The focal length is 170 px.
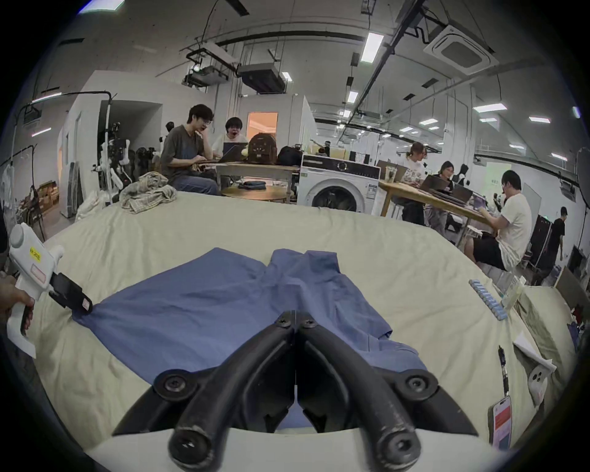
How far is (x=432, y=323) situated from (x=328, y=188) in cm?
113.2

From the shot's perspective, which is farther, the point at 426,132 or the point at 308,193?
the point at 426,132

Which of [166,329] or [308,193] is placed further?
[308,193]

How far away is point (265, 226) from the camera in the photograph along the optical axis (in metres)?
0.606

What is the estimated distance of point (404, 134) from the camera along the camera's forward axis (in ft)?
19.543

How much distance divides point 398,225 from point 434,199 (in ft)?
2.064

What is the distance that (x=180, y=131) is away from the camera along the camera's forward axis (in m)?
1.191

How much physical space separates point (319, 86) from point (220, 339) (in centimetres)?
811.4

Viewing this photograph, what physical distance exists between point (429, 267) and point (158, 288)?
73.8cm

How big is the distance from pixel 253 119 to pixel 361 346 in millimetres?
6792

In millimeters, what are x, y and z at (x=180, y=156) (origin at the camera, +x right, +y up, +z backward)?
(-1046, 727, -1270)

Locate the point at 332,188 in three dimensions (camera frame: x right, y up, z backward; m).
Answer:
(0.284, 0.357, -1.254)

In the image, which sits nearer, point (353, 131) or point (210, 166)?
point (210, 166)

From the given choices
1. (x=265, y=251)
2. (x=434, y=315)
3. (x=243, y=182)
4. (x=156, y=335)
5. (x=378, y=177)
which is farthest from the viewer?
(x=243, y=182)

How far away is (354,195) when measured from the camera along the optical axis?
1226 mm

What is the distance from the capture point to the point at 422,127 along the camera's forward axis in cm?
530.5

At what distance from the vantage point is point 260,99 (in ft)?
15.904

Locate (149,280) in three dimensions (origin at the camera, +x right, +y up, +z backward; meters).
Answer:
(-0.312, -0.095, -0.284)

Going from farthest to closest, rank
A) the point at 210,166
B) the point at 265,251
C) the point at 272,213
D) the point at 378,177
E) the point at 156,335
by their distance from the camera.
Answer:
the point at 210,166 > the point at 378,177 > the point at 272,213 > the point at 265,251 > the point at 156,335

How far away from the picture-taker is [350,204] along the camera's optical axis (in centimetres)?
129.3

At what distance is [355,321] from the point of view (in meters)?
0.272

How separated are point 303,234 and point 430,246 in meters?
0.554

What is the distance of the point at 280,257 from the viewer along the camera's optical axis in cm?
40.8
